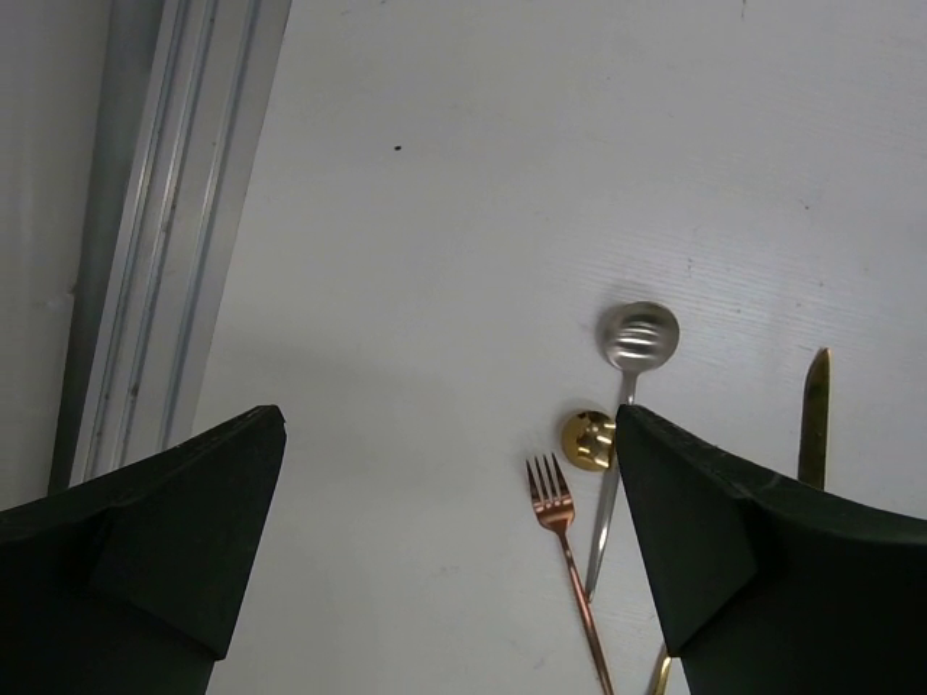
Q1. Estimate the distance between the fingertips and the serrated gold knife at (x=813, y=445).
A1. About 13.3 inches.

Q2. Where does the silver spoon at (x=639, y=339) sit, left or right, with respect to the gripper?
A2. I'm going with right.

Q3. For alignment with the gold fork at (x=552, y=500), what lateral step should the arm take?
A3. Just about 2.5 inches right.

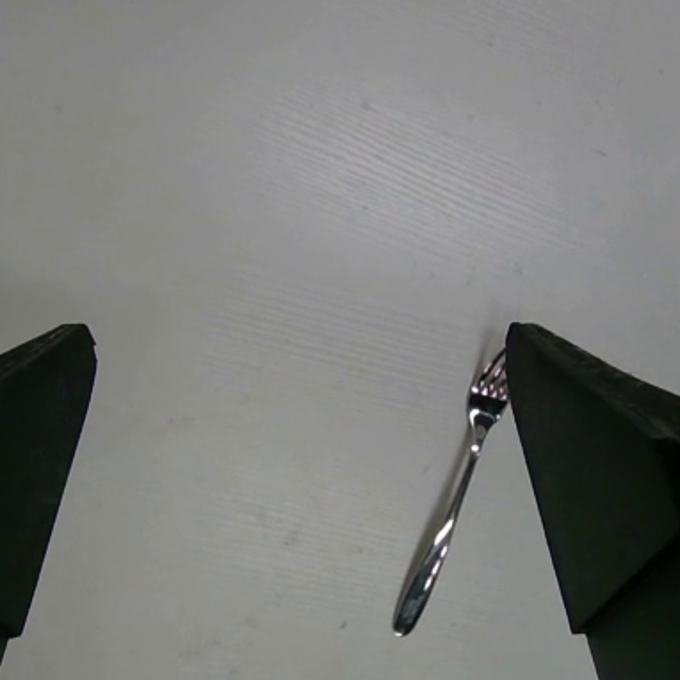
Q4. Estimate the distance between the fingertips and the fork.
A4. About 11.2 inches.

